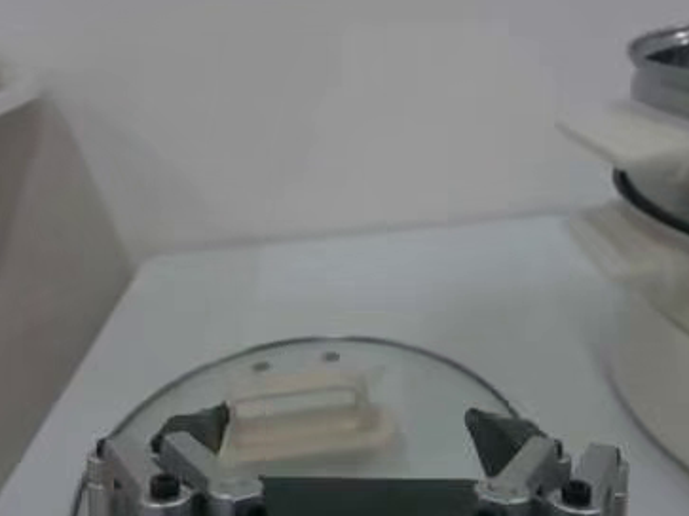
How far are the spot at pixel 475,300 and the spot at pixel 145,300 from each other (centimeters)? Just about 31.6 cm.
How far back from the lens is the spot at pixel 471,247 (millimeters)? 638 mm, roughly.
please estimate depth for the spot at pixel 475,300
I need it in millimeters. Close to 547 mm.
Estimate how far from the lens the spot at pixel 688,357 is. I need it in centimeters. 32.9 cm or so.
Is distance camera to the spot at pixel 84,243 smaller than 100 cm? yes
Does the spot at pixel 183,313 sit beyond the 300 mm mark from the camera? yes
